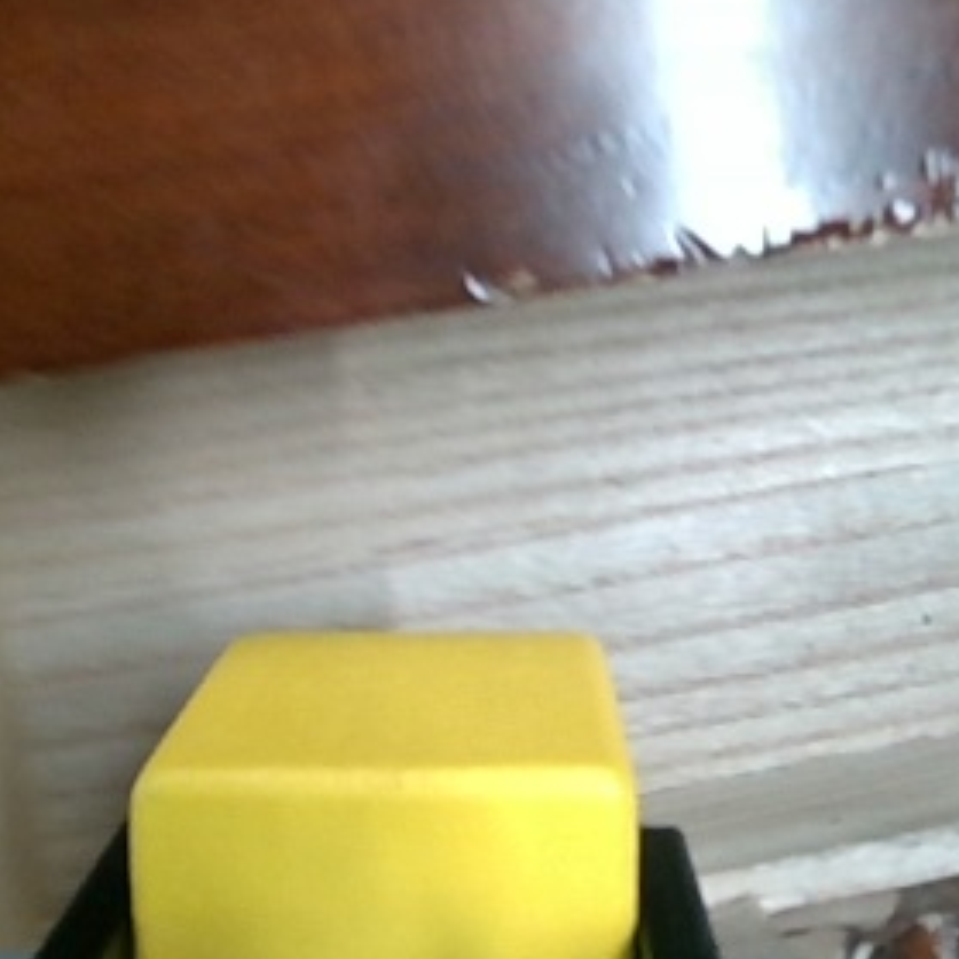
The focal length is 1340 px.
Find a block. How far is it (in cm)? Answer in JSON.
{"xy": [383, 912], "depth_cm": 13.2}
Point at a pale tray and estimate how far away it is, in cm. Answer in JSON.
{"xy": [833, 513], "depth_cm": 26.5}
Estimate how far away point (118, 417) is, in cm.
25.1
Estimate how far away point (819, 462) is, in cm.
26.5
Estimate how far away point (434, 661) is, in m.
0.168
